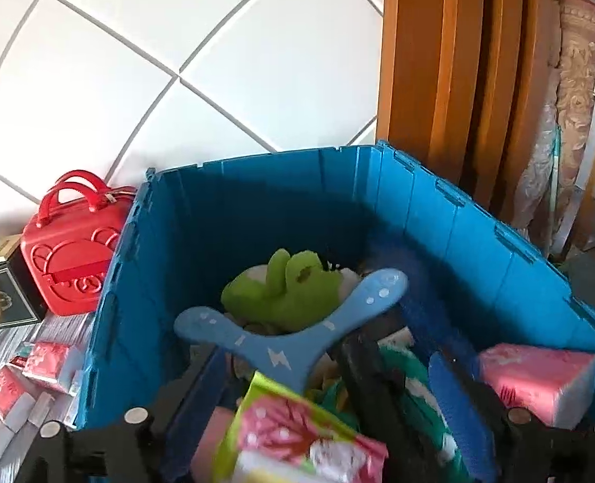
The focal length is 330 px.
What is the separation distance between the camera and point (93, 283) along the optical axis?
0.57 meters

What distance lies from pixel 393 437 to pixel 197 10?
2.423 ft

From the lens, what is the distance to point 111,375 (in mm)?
179

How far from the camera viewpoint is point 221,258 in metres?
0.57

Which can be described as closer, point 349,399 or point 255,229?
point 349,399

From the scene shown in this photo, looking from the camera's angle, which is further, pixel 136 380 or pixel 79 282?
pixel 79 282

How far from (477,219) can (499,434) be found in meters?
0.32

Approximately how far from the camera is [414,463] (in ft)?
0.54

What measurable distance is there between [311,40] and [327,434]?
708mm

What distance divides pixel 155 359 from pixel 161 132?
526 millimetres

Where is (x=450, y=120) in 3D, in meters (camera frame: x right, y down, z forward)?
(0.333, -0.275, 0.629)

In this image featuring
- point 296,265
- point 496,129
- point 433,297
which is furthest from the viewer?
point 496,129

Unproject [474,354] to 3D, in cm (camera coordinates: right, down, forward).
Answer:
(14.7, 9.3, 23.0)

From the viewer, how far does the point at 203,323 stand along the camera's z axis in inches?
13.64

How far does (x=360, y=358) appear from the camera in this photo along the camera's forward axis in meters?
0.23

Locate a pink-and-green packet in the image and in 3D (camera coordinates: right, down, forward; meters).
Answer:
[293,478], at (-0.005, 0.123, 0.136)

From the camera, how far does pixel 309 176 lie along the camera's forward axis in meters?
0.55

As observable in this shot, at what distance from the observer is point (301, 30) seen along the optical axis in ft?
1.94
